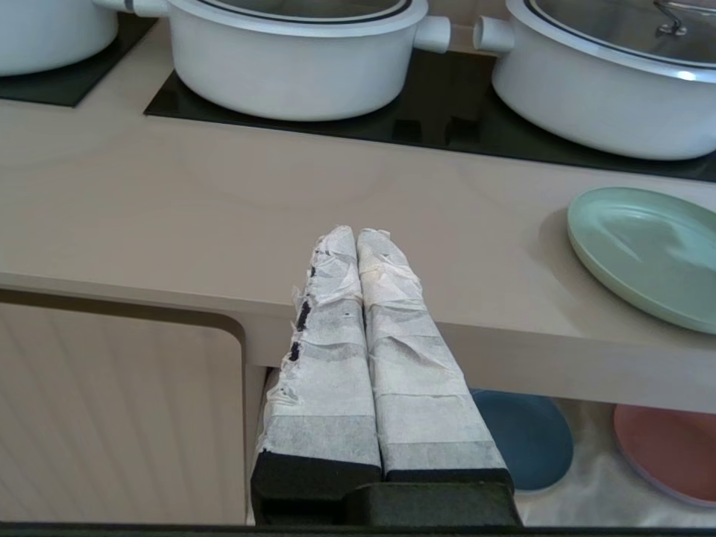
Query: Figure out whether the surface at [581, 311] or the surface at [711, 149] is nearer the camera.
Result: surface at [581, 311]
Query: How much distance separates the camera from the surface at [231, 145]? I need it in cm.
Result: 52.2
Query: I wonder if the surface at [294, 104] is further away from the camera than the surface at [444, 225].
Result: yes
